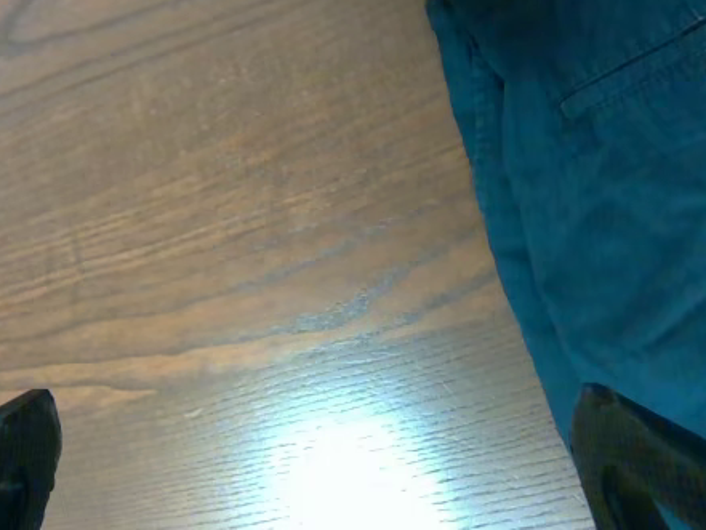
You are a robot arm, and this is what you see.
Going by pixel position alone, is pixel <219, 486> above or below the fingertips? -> Below
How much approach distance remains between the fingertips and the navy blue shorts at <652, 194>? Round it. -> About 15 centimeters
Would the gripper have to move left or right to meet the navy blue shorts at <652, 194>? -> Right
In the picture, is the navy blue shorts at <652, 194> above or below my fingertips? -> Above
